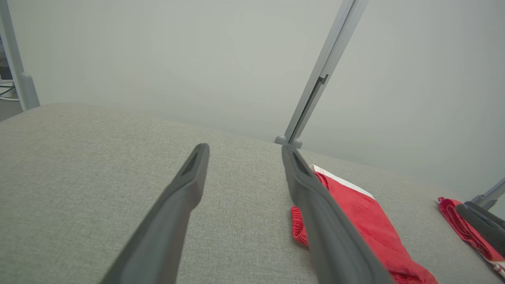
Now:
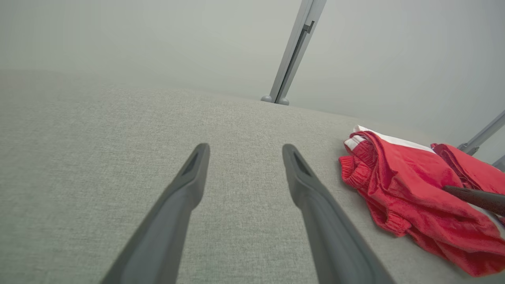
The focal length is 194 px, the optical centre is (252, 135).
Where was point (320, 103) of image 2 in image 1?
[331, 146]
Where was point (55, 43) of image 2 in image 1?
[103, 78]
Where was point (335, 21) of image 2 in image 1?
[347, 76]
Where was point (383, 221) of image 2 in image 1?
hidden
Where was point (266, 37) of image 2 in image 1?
[284, 86]
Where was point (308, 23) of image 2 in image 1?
[323, 76]
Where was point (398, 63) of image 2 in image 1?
[408, 114]
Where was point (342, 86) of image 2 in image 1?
[354, 131]
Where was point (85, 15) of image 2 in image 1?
[133, 59]
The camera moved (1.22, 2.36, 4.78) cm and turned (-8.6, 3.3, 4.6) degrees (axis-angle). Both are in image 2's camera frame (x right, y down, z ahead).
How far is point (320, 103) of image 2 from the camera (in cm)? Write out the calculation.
Match in image 1: (331, 146)
Lens distortion: small
With the camera's turn undone = (331, 146) rotated by (8.6, -3.3, -4.6) degrees = (318, 111)
Disparity in y = 111 - 103 = 8 px, too small to triangulate
Depth ≈ 74.6 cm
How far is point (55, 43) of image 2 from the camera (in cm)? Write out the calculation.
Match in image 1: (103, 78)
Lens distortion: too large to triangulate
Depth ≈ 53.9 cm
